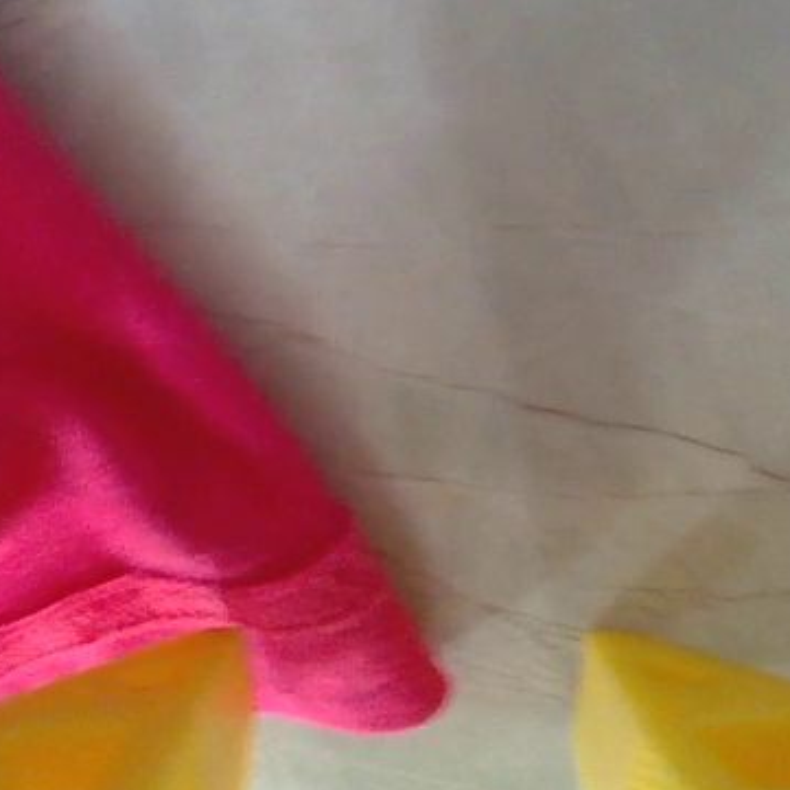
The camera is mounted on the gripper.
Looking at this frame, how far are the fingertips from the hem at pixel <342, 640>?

1.1 centimetres.

